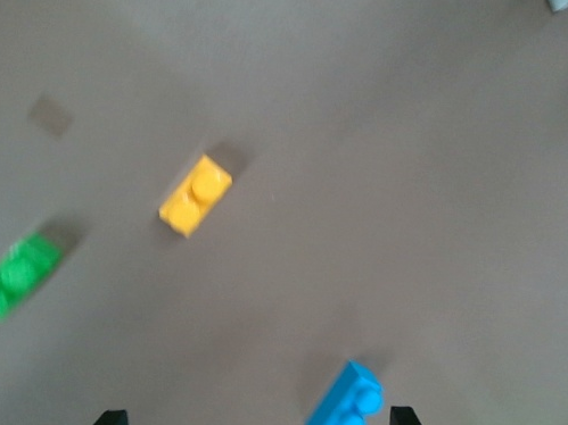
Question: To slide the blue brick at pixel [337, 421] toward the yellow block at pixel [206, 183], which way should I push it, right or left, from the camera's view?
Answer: left

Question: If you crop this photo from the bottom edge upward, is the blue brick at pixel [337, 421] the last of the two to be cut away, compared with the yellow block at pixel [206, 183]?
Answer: no

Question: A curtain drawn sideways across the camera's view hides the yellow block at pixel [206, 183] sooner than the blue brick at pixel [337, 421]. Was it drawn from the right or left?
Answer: left

